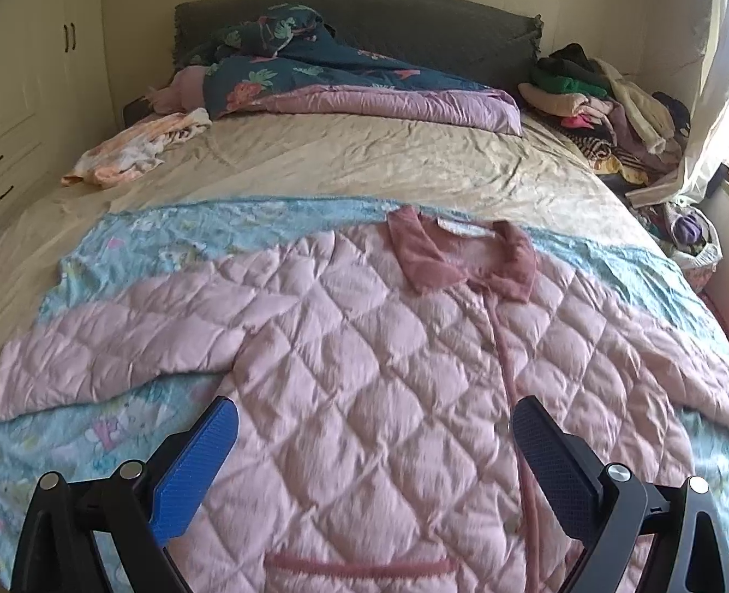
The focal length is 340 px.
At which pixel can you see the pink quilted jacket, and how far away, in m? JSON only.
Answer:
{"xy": [363, 385], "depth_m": 0.313}

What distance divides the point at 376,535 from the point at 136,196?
2.632 feet

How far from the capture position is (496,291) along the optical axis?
1.411 ft

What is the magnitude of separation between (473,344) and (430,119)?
3.245 feet

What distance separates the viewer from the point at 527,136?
1110 mm

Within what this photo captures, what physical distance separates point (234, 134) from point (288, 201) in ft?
1.78

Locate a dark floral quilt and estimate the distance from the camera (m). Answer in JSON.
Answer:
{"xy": [306, 70], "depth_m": 1.036}

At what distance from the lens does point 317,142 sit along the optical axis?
844 millimetres

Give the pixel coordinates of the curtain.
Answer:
(704, 99)

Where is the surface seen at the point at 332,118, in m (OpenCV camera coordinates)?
(-0.113, -0.608, 1.031)

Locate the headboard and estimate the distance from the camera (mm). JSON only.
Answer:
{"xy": [400, 21], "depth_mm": 1372}

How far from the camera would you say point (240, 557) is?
18.1cm

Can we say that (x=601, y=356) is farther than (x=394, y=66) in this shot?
No

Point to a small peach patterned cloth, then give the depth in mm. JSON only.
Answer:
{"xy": [139, 147], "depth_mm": 769}

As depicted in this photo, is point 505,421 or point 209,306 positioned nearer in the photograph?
point 505,421

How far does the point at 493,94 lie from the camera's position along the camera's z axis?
1.09 metres

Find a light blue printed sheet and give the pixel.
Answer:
[73,442]

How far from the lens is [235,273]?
40.0 cm

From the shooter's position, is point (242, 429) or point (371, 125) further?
point (371, 125)

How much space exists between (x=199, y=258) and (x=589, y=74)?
1.93 meters

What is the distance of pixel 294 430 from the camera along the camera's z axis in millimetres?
269

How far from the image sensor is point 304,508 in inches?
8.64

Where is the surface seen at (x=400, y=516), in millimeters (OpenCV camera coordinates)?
(27, 169, 218)
